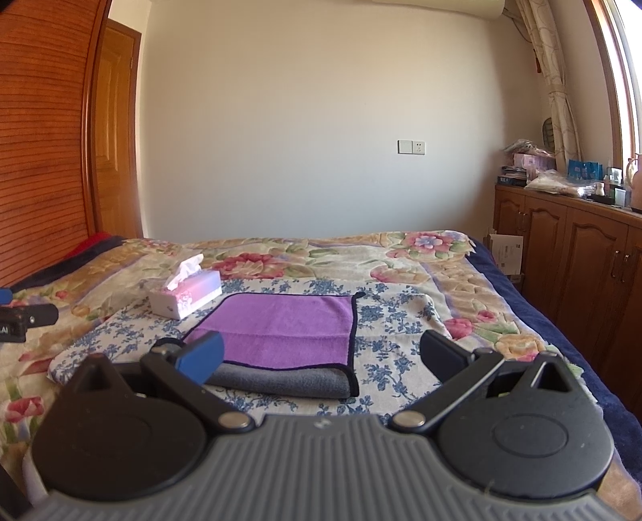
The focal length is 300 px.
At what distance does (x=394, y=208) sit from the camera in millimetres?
1749

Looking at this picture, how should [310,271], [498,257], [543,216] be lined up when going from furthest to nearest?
[498,257] > [543,216] > [310,271]

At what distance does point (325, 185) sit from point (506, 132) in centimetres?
123.9

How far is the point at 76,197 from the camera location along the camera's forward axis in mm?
821

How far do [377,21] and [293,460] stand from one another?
2089mm

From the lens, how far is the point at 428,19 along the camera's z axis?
1.340 m

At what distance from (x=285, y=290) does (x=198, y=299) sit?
19.6 centimetres

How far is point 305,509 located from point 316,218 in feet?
5.933

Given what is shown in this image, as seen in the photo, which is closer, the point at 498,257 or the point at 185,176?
the point at 498,257

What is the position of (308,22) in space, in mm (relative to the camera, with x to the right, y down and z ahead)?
(-94, -1525, 1427)

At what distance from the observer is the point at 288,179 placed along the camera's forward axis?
1757 millimetres

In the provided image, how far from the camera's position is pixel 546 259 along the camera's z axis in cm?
110.9

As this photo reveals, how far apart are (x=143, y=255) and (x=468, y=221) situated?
177.0 centimetres

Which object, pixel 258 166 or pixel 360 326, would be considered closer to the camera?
pixel 360 326

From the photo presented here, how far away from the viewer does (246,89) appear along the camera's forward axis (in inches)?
62.97

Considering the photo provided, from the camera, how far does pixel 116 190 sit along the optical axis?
158.5 centimetres

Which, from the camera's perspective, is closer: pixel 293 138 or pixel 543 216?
pixel 543 216

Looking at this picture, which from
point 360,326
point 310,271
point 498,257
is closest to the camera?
point 360,326

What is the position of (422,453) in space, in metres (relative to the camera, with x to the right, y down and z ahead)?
(0.018, 0.036, 0.045)

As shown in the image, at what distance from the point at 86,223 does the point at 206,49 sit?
4.693 ft

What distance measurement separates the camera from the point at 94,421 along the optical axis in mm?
44

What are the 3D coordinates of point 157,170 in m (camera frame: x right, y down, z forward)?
(-1.173, -0.653, 1.800)

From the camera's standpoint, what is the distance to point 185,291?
528mm
